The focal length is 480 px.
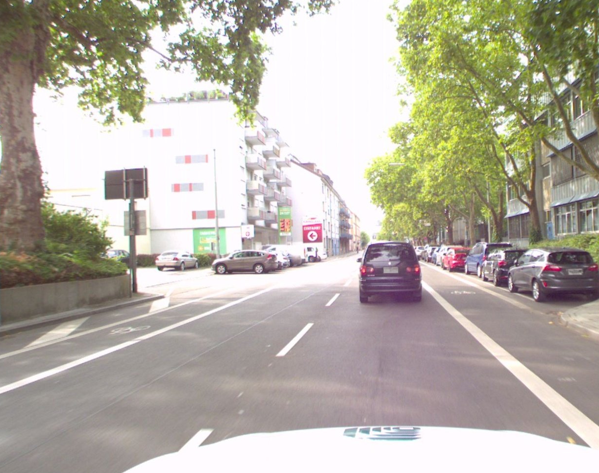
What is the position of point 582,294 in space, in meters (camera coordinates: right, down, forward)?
(7.44, 1.50, 11.39)

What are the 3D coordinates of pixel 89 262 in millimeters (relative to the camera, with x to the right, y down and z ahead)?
(-6472, 858, 16486)

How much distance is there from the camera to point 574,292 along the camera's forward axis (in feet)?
39.3

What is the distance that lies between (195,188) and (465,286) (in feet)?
125

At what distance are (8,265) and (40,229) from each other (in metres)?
2.76

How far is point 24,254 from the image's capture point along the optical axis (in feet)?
48.8

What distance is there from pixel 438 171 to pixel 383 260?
18.1m

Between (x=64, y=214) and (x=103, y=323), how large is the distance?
26.7ft

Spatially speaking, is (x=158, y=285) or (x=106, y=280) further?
(x=158, y=285)

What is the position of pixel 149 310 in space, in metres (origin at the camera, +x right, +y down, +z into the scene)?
(-4.24, 2.17, 14.92)

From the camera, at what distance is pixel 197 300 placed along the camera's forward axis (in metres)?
17.2

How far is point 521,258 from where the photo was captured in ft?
45.5

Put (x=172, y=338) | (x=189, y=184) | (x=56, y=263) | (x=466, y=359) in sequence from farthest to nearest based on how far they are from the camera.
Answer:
(x=189, y=184) → (x=56, y=263) → (x=172, y=338) → (x=466, y=359)

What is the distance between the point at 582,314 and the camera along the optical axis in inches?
346

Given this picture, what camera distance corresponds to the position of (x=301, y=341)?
8168 millimetres

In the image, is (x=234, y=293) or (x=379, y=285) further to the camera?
(x=234, y=293)

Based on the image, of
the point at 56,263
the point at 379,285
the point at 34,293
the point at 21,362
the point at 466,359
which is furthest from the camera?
the point at 56,263

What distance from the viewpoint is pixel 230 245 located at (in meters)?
50.0

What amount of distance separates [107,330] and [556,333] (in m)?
9.41

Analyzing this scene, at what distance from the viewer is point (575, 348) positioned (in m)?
6.48

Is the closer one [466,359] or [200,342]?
[466,359]

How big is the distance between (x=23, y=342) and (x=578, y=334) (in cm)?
1072

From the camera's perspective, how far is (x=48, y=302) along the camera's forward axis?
14.1m
